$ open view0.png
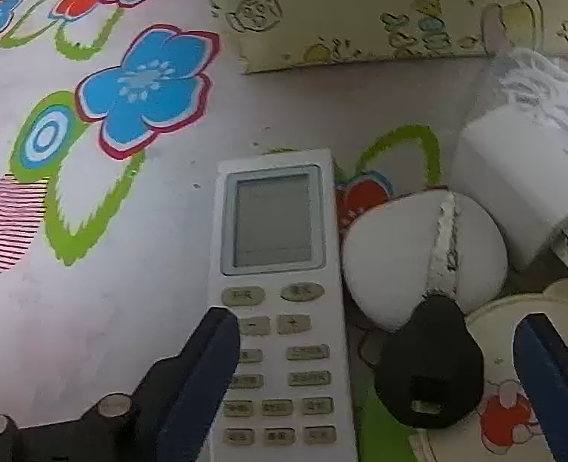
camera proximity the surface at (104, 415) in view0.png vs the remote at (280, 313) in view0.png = the surface at (104, 415) in view0.png
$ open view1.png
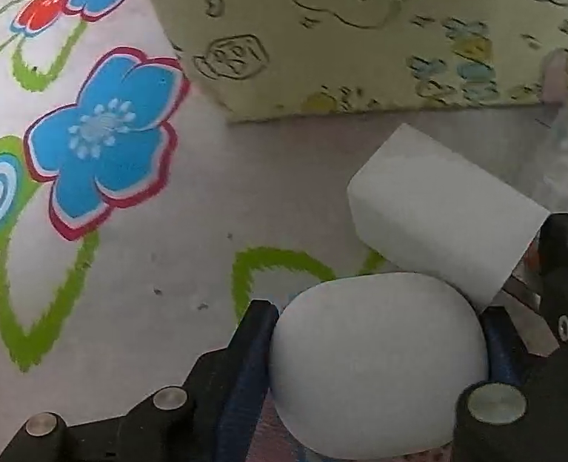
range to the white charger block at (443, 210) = 4 in
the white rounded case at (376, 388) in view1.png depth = 4 in
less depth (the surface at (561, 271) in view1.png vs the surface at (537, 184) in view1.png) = the surface at (561, 271) in view1.png
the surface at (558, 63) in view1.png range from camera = 5 in
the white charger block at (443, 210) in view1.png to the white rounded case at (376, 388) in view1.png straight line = 2 in
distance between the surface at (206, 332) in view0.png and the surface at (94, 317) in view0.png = 4 in
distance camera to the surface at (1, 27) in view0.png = 12 in
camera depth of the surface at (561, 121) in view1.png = 5 in
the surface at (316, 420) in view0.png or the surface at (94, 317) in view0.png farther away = the surface at (94, 317) in view0.png
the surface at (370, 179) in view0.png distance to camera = 7 in
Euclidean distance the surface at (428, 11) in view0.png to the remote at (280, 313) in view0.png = 5 in
